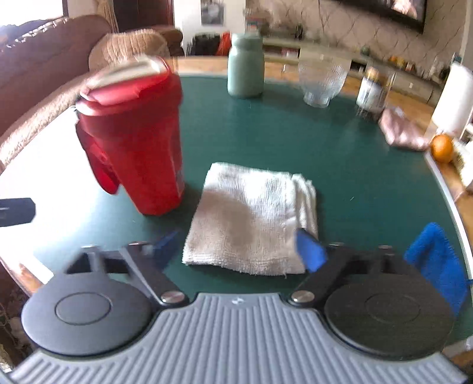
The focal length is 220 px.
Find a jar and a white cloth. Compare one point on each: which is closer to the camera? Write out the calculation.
Jar: pixel (374, 92), depth ~ 38.0 cm
White cloth: pixel (251, 219), depth ~ 23.2 cm
Depths: 23.2 < 38.0
Closer: white cloth
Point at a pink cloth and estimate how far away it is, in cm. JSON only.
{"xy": [399, 131], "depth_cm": 37.7}
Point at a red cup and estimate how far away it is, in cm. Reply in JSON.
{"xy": [133, 139], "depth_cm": 15.6}
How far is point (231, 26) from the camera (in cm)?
193.6
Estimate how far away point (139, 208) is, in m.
0.236
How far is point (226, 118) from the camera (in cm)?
41.4
